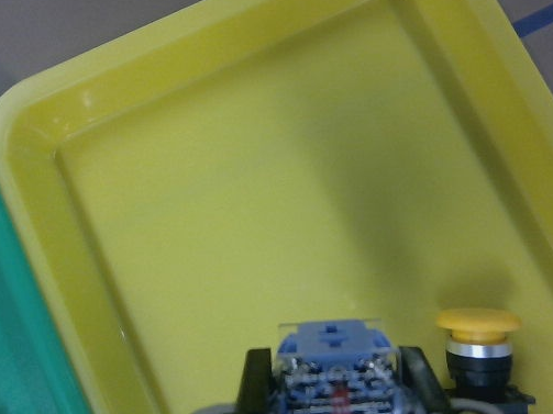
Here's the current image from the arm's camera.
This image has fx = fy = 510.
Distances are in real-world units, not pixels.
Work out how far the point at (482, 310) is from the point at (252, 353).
13.2 cm
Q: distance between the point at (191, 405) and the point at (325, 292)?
8.6 cm
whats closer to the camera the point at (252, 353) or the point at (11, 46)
the point at (252, 353)
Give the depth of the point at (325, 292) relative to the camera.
26.1 cm
